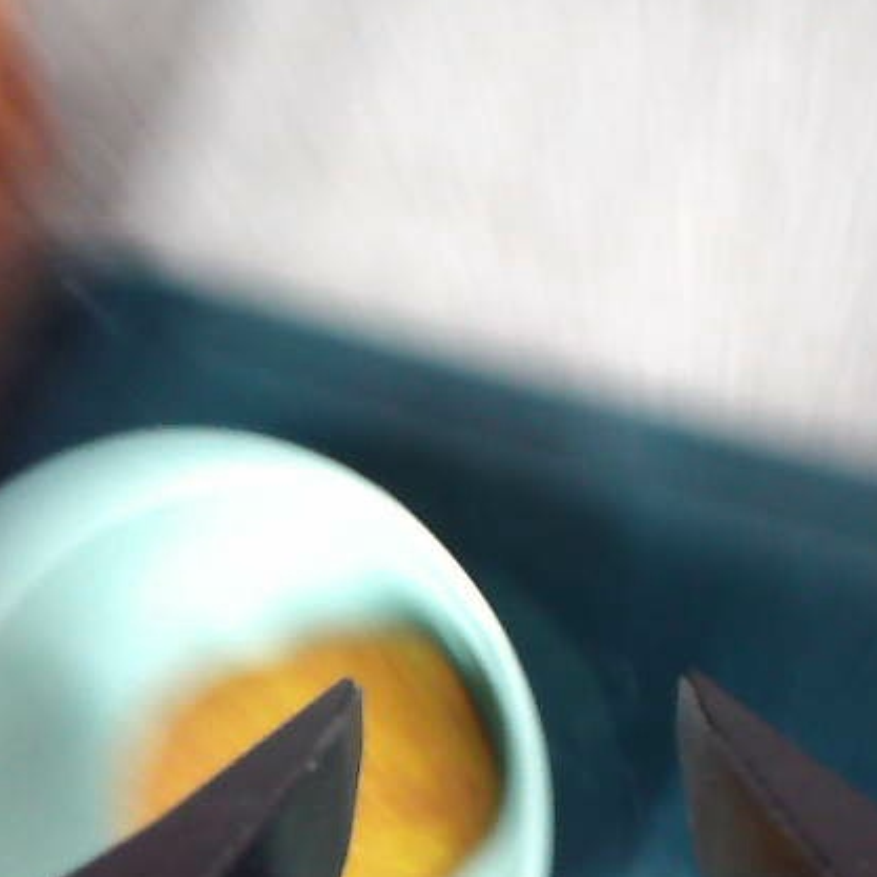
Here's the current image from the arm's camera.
Suppose a half-photo thumbnail must include the part of the teal bowl at (57, 676). Which half, left or right, should it show?
1) left 2) right
Answer:
1
Tapping the teal bowl at (57, 676) on its right edge sends it which way, away from the centre or toward the centre of the image?
1) toward the centre 2) away from the centre
Answer:
2
